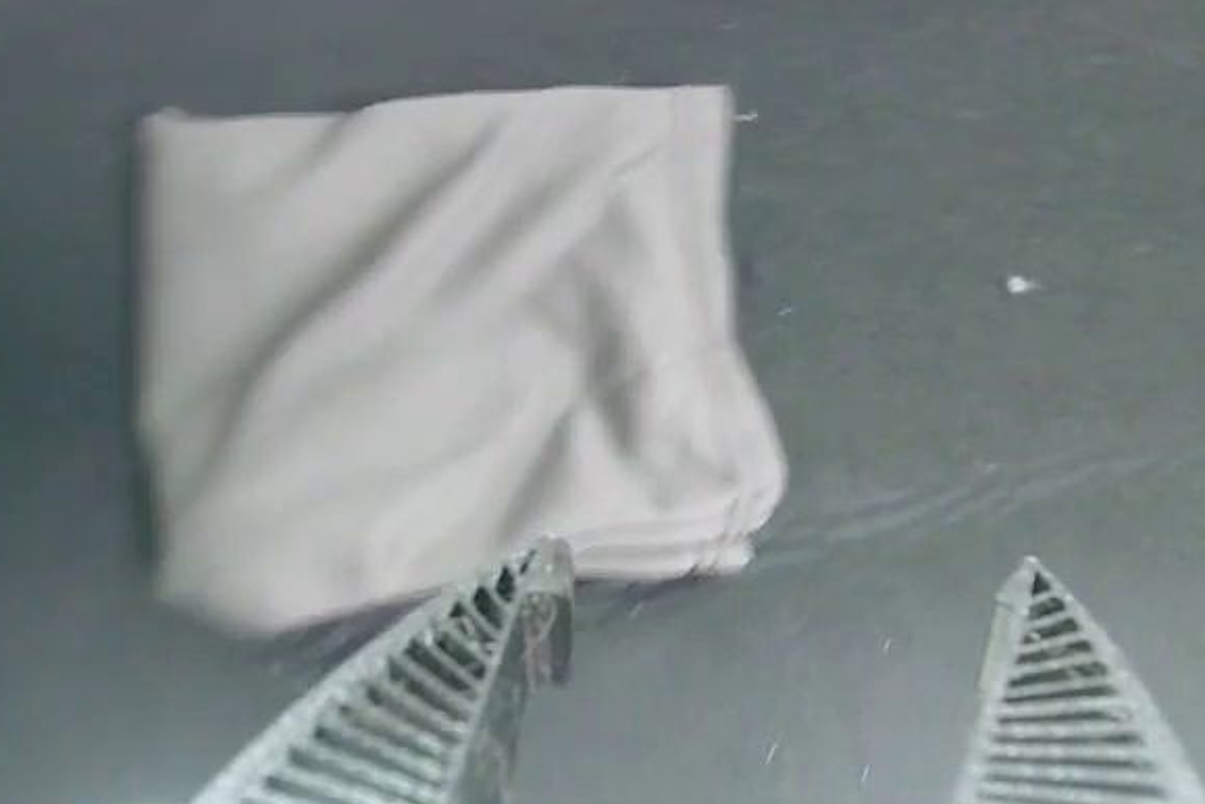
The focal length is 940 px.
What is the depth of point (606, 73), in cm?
33.7
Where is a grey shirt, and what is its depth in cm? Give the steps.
Pixel: (442, 325)
Edges: (139, 381), (734, 307)
Span in pixels = sqrt((734 - 139)^2 + (381 - 307)^2) = 600 px
True span: about 19.1 cm
Depth = focal length * true span / span in pixels = 940 * 19.1 / 600 = 29.9 cm
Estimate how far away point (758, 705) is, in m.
0.312
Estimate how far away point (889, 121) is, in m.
0.349
